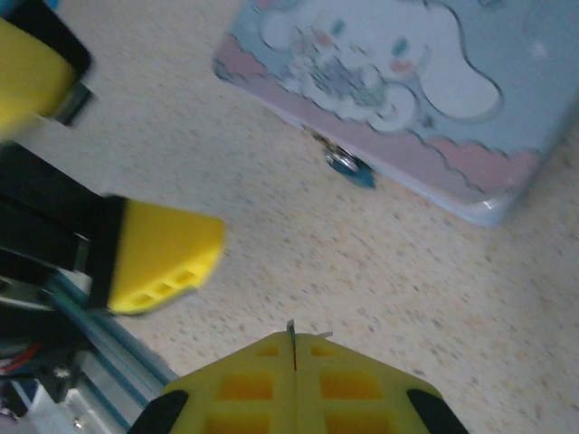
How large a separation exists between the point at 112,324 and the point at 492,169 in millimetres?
345

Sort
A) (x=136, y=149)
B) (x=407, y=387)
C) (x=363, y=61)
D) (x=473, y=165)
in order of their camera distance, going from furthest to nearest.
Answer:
1. (x=136, y=149)
2. (x=363, y=61)
3. (x=473, y=165)
4. (x=407, y=387)

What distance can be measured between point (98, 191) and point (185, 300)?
184 millimetres

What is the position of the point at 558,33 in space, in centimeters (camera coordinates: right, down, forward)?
(9.1, -6.4, 11.9)

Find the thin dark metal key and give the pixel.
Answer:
(291,331)

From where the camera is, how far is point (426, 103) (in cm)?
13.9

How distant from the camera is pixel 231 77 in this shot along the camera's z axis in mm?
198

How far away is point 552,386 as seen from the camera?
0.164 metres

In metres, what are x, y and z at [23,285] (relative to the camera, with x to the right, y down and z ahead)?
(-0.121, 0.029, 0.158)

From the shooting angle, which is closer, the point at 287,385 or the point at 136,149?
the point at 287,385

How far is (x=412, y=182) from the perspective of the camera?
14.2 cm

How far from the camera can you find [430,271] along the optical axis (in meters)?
0.199

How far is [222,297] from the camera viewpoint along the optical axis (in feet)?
0.897

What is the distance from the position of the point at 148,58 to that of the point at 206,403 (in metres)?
0.400

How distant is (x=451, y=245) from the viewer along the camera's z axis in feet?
0.641

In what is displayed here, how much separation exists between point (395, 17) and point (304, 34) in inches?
1.80

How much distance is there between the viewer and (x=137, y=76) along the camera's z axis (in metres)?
0.380

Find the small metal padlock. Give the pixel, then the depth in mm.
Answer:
(346, 165), 197 mm

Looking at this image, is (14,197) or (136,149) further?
(136,149)
